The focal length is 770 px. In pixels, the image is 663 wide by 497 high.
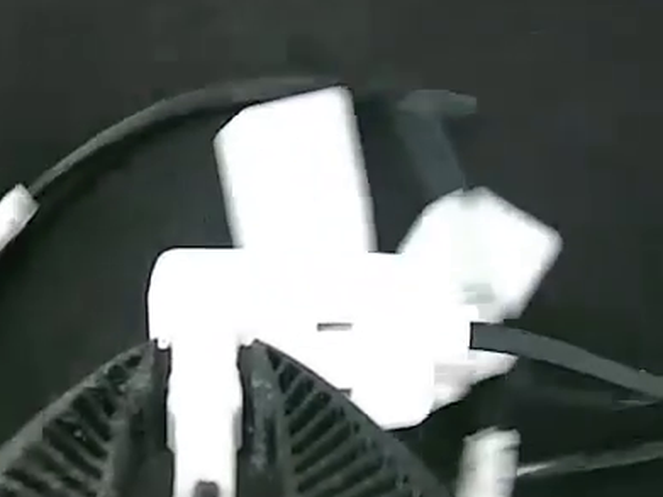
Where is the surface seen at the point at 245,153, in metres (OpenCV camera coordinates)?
(-0.022, -0.024, 0.197)

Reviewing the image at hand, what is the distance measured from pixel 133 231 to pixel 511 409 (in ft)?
0.374

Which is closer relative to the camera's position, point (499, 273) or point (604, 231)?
point (499, 273)

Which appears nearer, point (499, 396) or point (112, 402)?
point (112, 402)

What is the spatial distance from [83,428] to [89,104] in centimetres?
13.0

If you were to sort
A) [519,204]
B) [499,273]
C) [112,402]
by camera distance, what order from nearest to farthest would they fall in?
[112,402]
[499,273]
[519,204]

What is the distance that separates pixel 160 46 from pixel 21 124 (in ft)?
0.148

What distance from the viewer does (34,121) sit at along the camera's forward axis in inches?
8.30

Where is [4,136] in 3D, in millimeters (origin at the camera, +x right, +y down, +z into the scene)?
(-92, -32, 210)

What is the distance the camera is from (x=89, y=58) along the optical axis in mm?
214

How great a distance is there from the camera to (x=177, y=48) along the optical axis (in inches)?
8.53

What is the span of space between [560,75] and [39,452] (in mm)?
179

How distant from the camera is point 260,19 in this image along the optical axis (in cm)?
22.0

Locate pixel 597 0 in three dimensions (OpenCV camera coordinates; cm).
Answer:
(7.4, -6.9, 22.8)

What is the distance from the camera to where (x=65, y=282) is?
0.679ft

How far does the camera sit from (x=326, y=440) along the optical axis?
105 millimetres

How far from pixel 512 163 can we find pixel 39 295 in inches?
5.36

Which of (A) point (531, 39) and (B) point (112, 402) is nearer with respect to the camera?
(B) point (112, 402)

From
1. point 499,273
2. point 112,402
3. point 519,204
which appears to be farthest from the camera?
point 519,204

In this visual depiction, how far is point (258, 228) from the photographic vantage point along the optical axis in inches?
7.65

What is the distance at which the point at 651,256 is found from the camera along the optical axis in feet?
0.727

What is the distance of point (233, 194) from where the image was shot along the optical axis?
0.196 m
